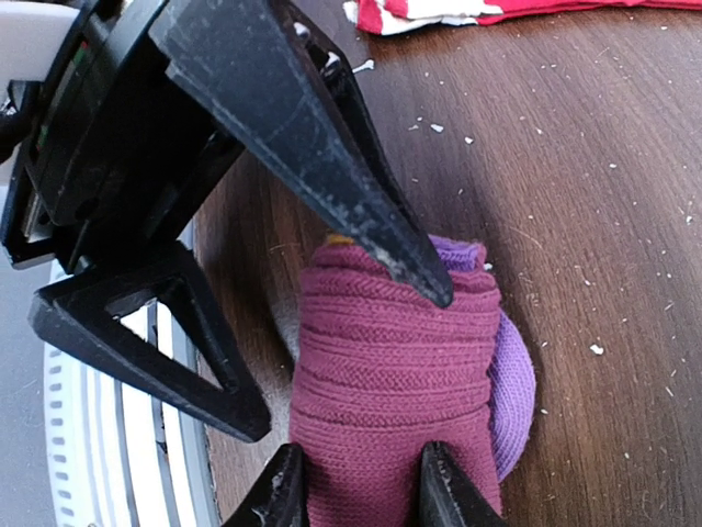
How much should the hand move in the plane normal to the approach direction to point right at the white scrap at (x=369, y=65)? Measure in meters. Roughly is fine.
The alignment correction needed for the white scrap at (x=369, y=65) in gripper coordinates is 0.01 meters to the right and 0.11 meters up.
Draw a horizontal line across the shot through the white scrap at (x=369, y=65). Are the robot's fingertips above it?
No.
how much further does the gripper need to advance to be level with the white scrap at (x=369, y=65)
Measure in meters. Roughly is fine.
In the gripper's forward direction, the gap from the tips to the white scrap at (x=369, y=65) measures 0.14 meters.
